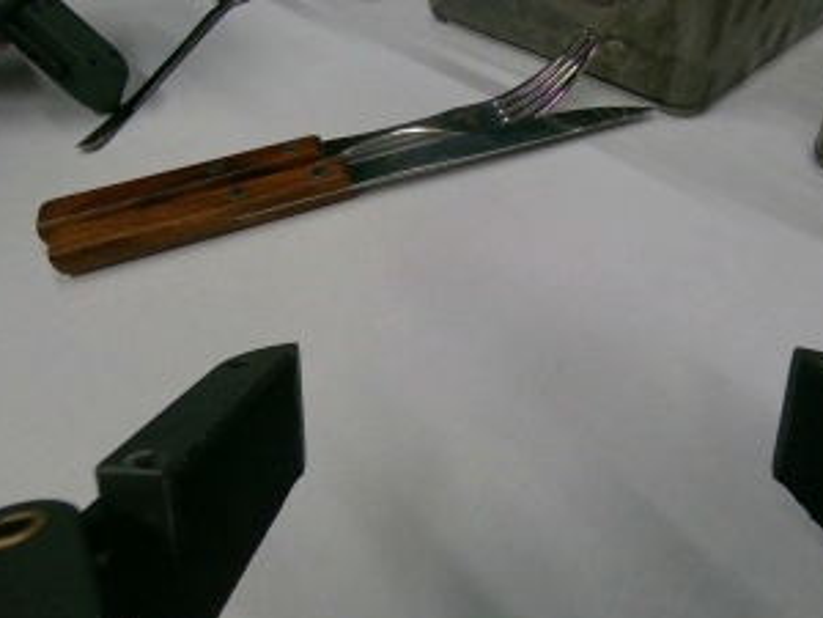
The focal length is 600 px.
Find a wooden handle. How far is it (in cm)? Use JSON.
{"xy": [138, 229], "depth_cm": 18.8}
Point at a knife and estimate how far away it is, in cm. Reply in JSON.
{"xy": [97, 232], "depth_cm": 18.9}
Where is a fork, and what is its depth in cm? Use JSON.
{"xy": [530, 100], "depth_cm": 21.8}
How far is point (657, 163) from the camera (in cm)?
19.5
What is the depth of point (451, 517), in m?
0.125
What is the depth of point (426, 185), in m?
0.200
